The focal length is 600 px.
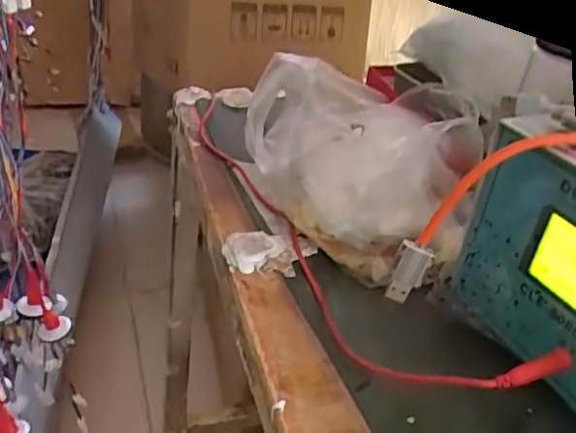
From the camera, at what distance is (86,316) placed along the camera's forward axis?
1373mm

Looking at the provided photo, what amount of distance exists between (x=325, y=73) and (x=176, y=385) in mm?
568

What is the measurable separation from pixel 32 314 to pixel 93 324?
2.415 feet

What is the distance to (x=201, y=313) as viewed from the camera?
0.88 meters

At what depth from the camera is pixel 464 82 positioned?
58.0 centimetres

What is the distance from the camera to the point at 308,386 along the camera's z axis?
1.092 ft

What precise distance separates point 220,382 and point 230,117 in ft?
1.56

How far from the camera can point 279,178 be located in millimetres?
432

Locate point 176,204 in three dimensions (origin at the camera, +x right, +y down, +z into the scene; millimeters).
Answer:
(-129, -14, 688)

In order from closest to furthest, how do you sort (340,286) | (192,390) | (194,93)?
(340,286)
(194,93)
(192,390)

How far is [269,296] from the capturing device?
391mm

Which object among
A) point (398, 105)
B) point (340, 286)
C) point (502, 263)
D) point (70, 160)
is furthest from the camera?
point (70, 160)

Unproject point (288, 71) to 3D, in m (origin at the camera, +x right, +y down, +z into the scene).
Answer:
(0.000, -0.113, 0.465)

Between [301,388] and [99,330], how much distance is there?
116.9 centimetres

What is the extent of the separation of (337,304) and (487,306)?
0.09 m

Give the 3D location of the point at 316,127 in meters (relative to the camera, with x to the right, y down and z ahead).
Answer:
(0.021, -0.066, 0.444)

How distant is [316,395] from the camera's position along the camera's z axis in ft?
1.08

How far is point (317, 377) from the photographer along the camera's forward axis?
33.8 cm

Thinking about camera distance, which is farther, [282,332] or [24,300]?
[24,300]

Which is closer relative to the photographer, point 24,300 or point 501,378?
point 501,378

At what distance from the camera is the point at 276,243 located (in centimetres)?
42.6

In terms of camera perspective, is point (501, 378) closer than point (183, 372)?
Yes

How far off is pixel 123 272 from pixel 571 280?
3.787ft
